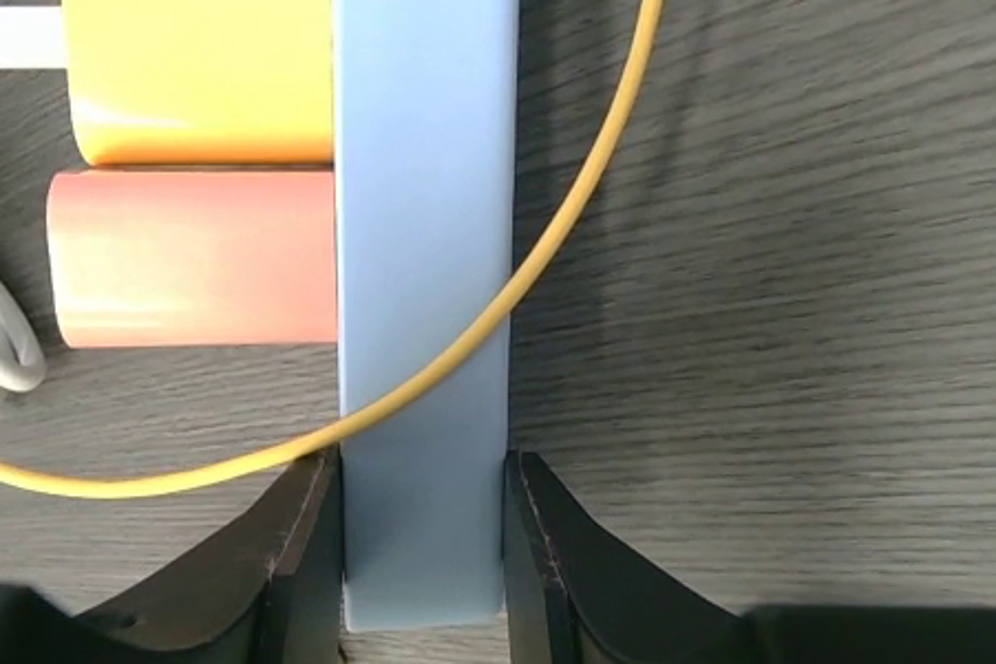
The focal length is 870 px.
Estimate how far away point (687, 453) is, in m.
0.15
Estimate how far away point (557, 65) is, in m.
0.15
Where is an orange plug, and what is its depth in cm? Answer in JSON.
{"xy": [195, 25], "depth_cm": 13.4}
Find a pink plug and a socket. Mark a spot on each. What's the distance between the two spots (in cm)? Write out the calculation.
Pink plug: pixel (188, 256), depth ≈ 13.6 cm
Socket: pixel (425, 168), depth ≈ 12.5 cm
Offset in the image plane ≈ 3.9 cm
Depth offset = 13.6 − 12.5 = 1.1 cm
Distance = √(offset in the image plane² + depth offset²) = √(3.9² + 1.1²) = 4.1 cm
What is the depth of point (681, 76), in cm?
14.3
